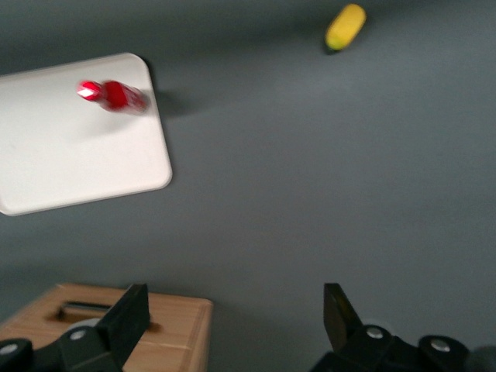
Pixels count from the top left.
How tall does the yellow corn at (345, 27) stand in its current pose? around 55 mm
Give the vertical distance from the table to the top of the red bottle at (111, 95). around 169 mm
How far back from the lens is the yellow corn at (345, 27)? around 514 mm
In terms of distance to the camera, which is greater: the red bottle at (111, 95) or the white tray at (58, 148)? the white tray
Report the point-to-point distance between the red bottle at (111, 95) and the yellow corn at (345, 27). around 403 mm
